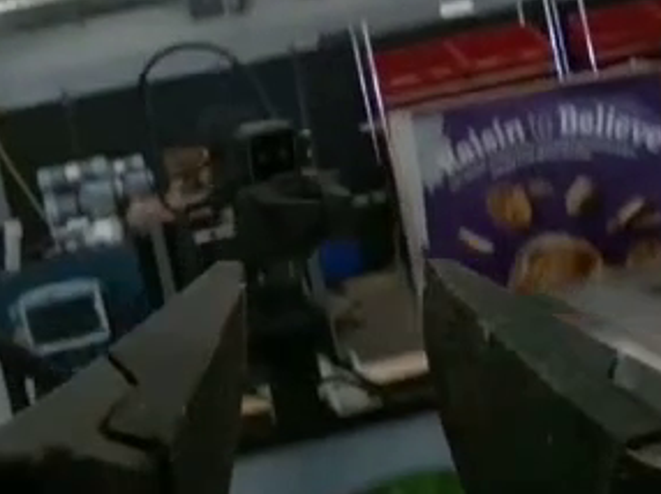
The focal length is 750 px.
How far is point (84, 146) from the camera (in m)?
4.676
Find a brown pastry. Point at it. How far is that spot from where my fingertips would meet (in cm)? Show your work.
Where the fingertips would meet: at (332, 288), depth ≈ 10.9 cm
Brown pastry: at (558, 262), depth ≈ 55.9 cm
Forward = object depth - fingertip depth = 55.9 - 10.9 = 45.0 cm
Right of the fingertips ≈ 21.3 cm
Down from the fingertips ≈ 5.7 cm
Straight-line distance = √(forward² + right² + down²) = √(45.0² + 21.3² + 5.7²) = 50.1 cm
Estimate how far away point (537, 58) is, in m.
4.280
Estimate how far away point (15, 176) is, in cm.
463.3
